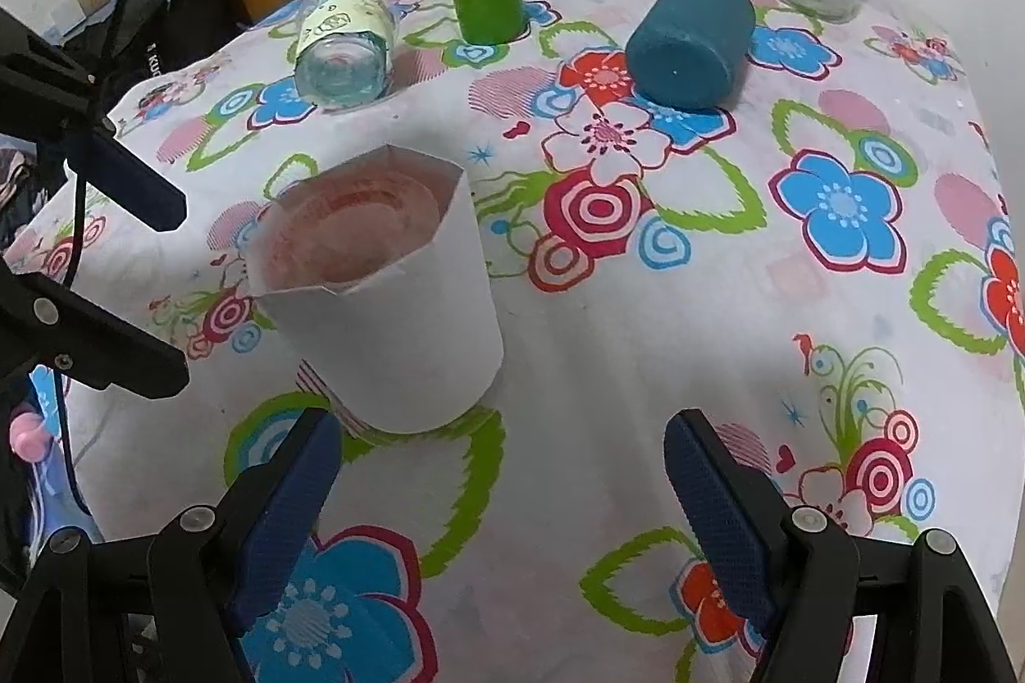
Question: Pushing the teal cup @ x=694, y=53 from its left side in the image, would it travel toward the edge or the middle of the photo?
Answer: The edge.

Question: Does nudging the teal cup @ x=694, y=53 on its left side, as the camera sees it, move it closer or farther, relative to the white paper cup @ x=391, y=299?
Answer: Farther.

Question: Using a camera frame where z increases straight out from the lens, is the z value of the teal cup @ x=694, y=53 larger than that of the white paper cup @ x=391, y=299?
Answer: Yes.

Question: Assuming they are the same real size, which would fill more of this camera's frame, the teal cup @ x=694, y=53 or the white paper cup @ x=391, y=299?
Answer: The white paper cup.

Question: If objects were handed over in order from the top of the image to the bottom, which of the white paper cup @ x=391, y=299 or the teal cup @ x=694, y=53 would be handed over first?
Answer: The teal cup.

